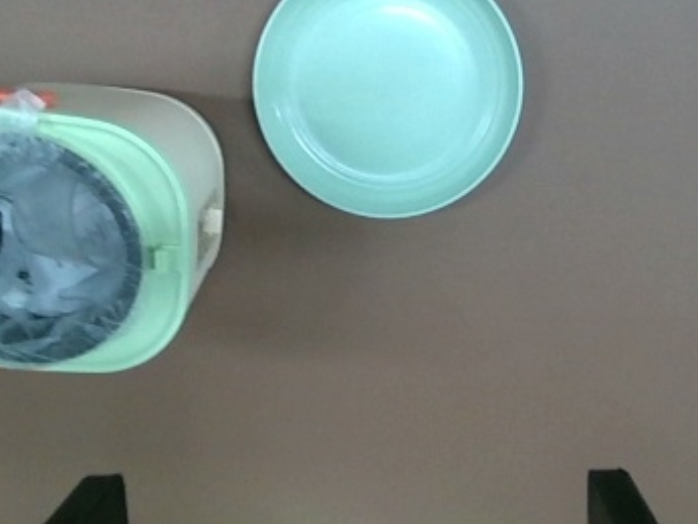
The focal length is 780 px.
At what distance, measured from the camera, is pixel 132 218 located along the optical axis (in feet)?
1.449

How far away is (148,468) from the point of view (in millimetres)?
720

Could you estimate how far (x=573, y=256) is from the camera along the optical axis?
2.062 ft

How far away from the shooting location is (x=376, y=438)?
697mm

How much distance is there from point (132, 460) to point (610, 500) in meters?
0.651

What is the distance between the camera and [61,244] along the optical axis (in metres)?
0.448

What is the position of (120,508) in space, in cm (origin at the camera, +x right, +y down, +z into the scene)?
(-4.1, 4.4, 14.7)

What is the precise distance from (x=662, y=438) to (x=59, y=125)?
1.815 feet

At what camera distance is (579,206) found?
61.3cm

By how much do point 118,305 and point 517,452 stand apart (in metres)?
0.394

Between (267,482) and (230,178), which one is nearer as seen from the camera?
(230,178)

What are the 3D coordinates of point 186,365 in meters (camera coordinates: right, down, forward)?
(-0.136, 0.087, 0.681)

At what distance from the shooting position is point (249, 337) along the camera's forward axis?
669 mm

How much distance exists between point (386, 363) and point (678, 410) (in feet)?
0.857

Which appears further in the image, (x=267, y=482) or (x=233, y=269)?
(x=267, y=482)

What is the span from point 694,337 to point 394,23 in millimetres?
366

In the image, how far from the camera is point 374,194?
603 mm

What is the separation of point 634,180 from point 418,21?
214mm

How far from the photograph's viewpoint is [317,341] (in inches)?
26.28

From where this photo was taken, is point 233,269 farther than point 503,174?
Yes

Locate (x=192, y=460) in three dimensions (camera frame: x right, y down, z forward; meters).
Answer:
(-0.136, 0.174, 0.714)

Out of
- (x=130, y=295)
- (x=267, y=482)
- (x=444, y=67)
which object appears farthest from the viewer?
(x=267, y=482)

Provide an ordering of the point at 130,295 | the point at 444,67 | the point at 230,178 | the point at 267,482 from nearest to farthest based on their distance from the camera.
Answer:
1. the point at 130,295
2. the point at 444,67
3. the point at 230,178
4. the point at 267,482
